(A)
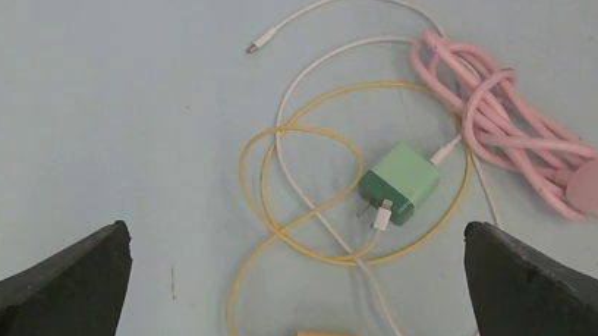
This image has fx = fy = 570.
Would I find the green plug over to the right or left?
Right

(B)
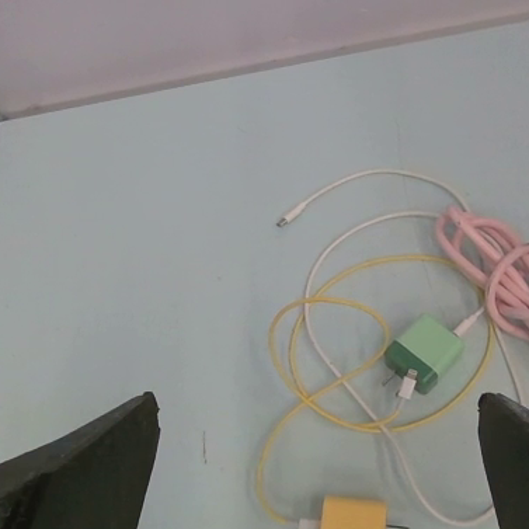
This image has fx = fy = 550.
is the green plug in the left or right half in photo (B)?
Right

